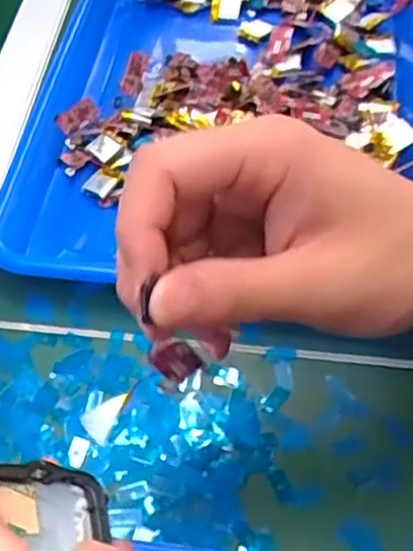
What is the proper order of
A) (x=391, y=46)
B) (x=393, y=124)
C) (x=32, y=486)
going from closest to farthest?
(x=32, y=486) < (x=393, y=124) < (x=391, y=46)

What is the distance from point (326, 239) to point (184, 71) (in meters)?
0.27

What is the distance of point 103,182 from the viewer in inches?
16.73

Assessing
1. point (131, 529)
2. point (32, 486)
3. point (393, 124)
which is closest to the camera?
point (32, 486)

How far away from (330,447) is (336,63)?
28.4cm

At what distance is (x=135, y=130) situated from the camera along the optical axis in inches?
17.71

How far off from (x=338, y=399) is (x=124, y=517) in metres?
0.12

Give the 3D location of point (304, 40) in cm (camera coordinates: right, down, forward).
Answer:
(6.5, -16.4, 51.1)

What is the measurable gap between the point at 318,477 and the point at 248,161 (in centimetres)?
16.7

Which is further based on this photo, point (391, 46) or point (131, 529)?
point (391, 46)

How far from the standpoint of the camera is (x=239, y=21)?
545mm

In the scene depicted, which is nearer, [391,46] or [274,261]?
[274,261]

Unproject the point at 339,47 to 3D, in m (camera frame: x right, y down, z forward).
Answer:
(0.088, -0.156, 0.506)

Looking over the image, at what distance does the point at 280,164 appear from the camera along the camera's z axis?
0.23 metres

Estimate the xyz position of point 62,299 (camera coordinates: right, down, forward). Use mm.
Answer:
(-82, 14, 387)

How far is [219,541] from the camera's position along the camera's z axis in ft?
1.00

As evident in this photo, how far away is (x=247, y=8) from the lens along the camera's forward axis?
546mm

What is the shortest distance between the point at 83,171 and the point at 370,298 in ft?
0.85

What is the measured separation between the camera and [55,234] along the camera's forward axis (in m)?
0.41

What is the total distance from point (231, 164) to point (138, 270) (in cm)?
4.4

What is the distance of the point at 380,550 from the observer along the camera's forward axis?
1.016ft

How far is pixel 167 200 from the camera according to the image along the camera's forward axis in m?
0.22

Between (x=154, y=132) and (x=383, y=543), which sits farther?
(x=154, y=132)
